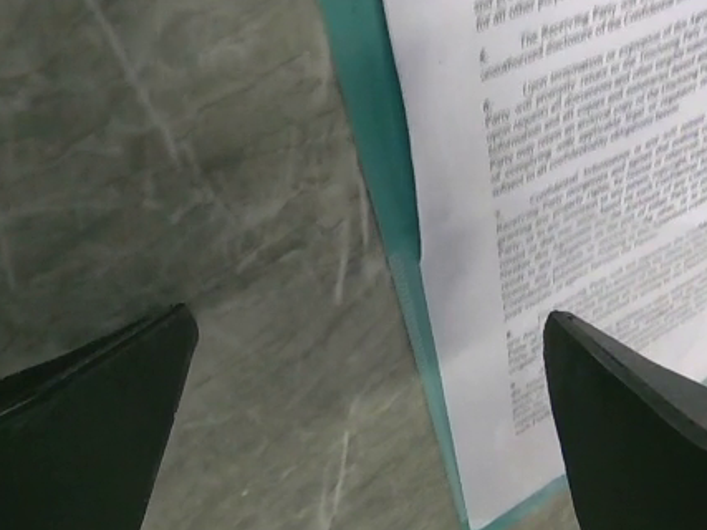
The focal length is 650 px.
left/right shift for the sheet seen at (656, 48) (m): right: 0.08
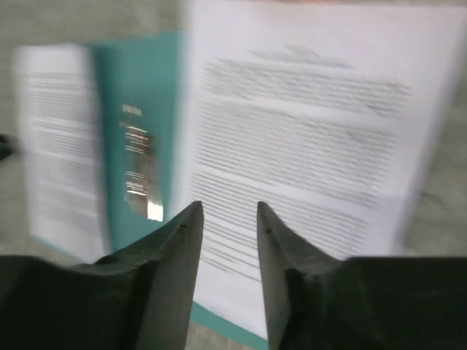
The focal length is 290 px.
left/right shift for the sheet seen at (317, 102) (m): right: 0.07
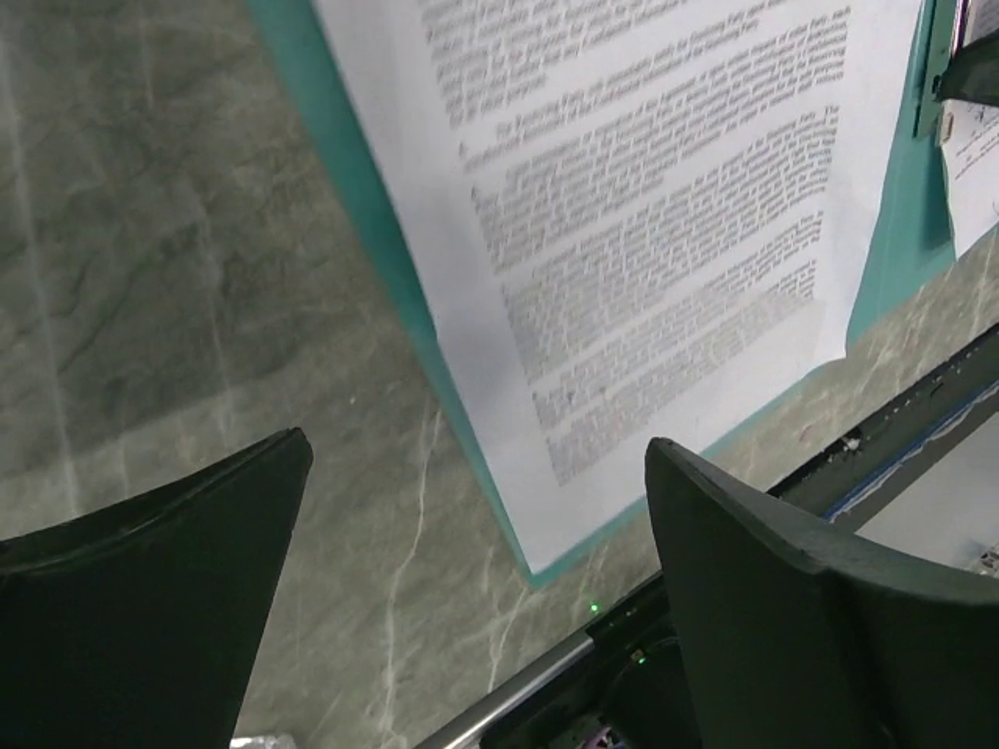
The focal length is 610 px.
left/right shift for the teal folder seen at (910, 248) (m): right: 0.23
